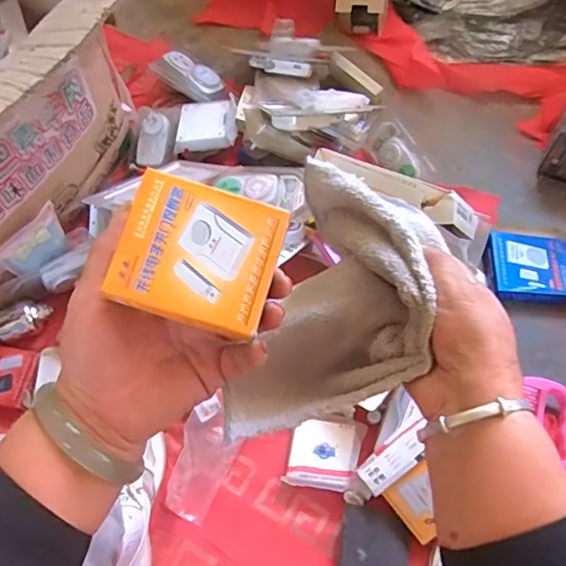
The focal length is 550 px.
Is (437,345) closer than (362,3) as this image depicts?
Yes

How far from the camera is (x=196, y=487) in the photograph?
75.8 centimetres

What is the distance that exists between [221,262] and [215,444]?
0.552m

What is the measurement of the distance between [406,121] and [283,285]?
89.5 centimetres

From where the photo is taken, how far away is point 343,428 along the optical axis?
2.600 feet

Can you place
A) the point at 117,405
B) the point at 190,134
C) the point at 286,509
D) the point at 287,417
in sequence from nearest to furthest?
the point at 117,405 → the point at 287,417 → the point at 286,509 → the point at 190,134

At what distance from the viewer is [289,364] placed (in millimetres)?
391

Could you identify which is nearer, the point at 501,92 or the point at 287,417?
the point at 287,417

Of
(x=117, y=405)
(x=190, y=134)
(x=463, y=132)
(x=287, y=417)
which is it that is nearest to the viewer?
(x=117, y=405)

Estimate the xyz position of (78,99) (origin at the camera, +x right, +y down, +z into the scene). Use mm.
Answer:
(-299, -268, 799)

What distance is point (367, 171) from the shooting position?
822 mm

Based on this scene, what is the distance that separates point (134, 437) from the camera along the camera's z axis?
0.304 metres

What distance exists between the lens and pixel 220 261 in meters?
0.284

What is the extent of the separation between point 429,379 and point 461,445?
1.71 inches

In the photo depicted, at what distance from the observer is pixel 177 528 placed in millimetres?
740

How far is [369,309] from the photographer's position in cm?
35.6

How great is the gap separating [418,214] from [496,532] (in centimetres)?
19.7

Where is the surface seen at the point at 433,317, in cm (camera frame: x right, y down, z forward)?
(8.7, 2.0, 31.8)

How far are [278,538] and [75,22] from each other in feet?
2.273

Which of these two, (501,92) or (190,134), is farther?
(501,92)

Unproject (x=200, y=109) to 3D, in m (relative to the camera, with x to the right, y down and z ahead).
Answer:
(-0.149, -0.315, 0.992)

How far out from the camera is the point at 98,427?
29.4 cm

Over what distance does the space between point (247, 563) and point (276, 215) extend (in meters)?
0.606
